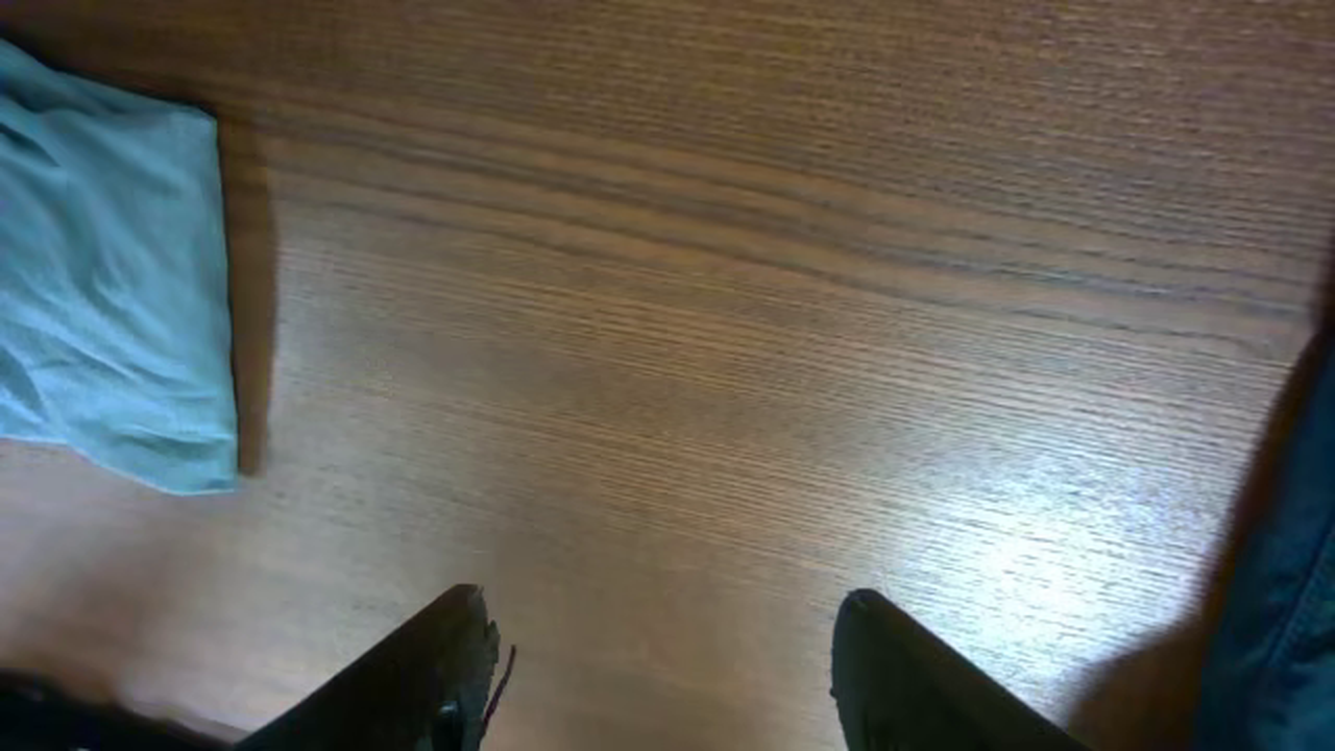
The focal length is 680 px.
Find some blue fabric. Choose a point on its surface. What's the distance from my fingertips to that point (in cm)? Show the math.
Where the fingertips would meet: pixel (660, 622), depth ~ 9.5 cm
Blue fabric: pixel (113, 251), depth ~ 22.7 cm
Ahead = object depth - fingertip depth = 22.7 - 9.5 = 13.2 cm
Right of the fingertips ~ -18.6 cm
Down from the fingertips ~ -7.6 cm
Straight-line distance = sqrt(ahead**2 + right**2 + down**2) = sqrt(13.2**2 + (-18.6)**2 + (-7.6)**2) = 24.0 cm
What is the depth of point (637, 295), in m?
0.220
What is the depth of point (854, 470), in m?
0.228
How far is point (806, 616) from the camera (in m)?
0.255
